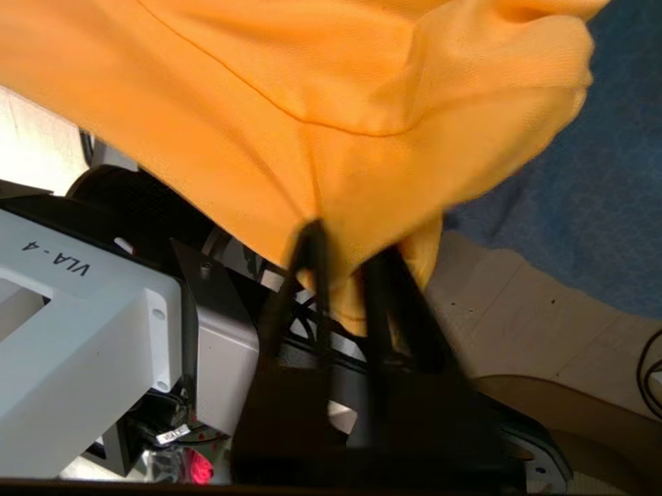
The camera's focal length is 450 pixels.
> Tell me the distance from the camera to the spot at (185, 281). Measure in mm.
Approximately 343 millimeters.
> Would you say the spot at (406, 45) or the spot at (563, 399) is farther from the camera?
The more distant is the spot at (563, 399).
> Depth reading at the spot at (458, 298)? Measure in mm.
About 967 millimeters.
